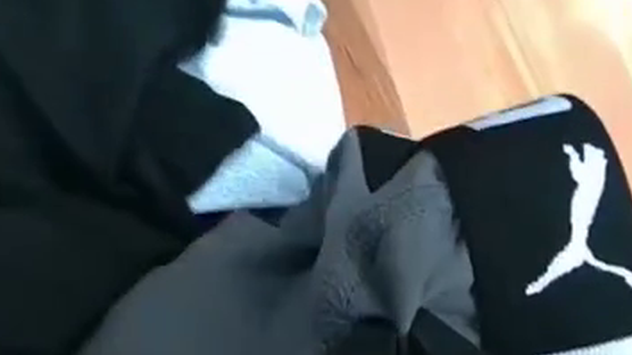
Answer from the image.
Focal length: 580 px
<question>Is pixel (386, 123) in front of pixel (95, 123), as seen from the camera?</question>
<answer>no</answer>
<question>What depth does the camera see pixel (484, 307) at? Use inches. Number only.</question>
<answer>4.0</answer>
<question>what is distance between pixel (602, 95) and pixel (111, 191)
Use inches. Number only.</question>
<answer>10.5</answer>
